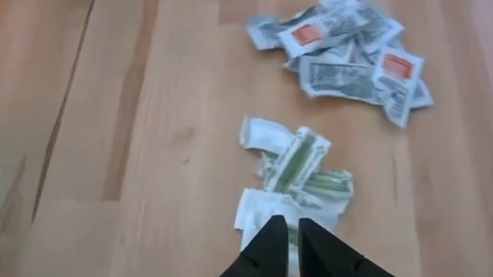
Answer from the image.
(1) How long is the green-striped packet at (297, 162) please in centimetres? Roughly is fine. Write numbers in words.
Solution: Four centimetres.
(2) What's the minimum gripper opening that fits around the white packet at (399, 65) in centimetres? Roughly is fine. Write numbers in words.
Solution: Three centimetres.
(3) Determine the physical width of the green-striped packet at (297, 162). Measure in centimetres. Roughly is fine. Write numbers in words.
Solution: Two centimetres.
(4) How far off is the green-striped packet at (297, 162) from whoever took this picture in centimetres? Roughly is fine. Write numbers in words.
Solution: Nineteen centimetres.
